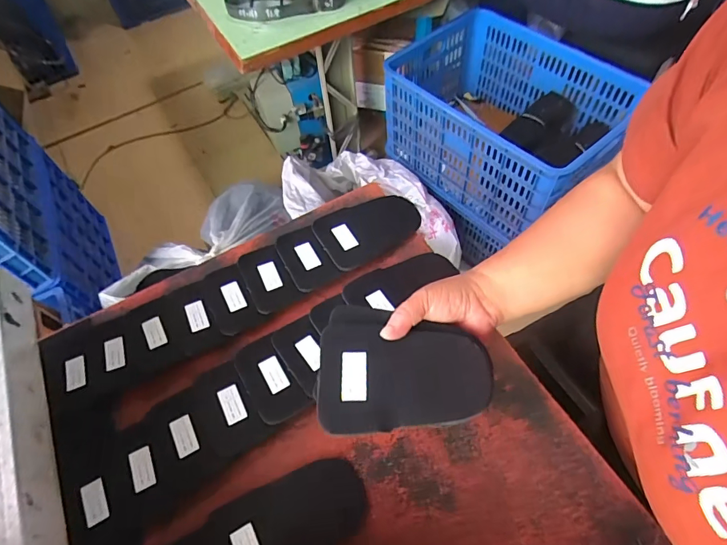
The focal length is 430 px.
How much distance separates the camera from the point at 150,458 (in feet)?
1.45

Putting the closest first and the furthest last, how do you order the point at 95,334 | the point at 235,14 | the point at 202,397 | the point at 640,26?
the point at 202,397 < the point at 95,334 < the point at 235,14 < the point at 640,26

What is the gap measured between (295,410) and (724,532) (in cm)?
34.8

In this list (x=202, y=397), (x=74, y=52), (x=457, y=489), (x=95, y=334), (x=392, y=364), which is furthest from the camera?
(x=74, y=52)

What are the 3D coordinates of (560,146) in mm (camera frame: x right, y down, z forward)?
(562, -361, 1218)

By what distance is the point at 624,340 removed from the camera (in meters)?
0.31

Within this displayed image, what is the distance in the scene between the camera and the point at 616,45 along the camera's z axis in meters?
1.19

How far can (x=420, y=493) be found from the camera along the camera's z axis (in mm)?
416

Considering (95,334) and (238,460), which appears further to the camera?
(95,334)

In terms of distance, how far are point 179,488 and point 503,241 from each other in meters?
1.01

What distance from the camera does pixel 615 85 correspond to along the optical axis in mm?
1076

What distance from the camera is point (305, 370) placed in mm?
472

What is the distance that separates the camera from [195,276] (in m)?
0.56

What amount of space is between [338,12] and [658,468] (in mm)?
1059

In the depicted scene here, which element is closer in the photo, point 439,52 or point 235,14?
point 235,14

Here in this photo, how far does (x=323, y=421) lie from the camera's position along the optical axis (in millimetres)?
345

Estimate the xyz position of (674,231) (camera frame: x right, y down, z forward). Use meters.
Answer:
(0.198, -0.026, 0.272)

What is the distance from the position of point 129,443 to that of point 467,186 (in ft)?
3.28

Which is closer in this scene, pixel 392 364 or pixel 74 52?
pixel 392 364

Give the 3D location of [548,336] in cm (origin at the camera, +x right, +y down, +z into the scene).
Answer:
(23.8, 8.3, 54.8)

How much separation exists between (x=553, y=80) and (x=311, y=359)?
1.12 metres

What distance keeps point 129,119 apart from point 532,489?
2.14m

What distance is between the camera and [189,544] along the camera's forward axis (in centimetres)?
39.6
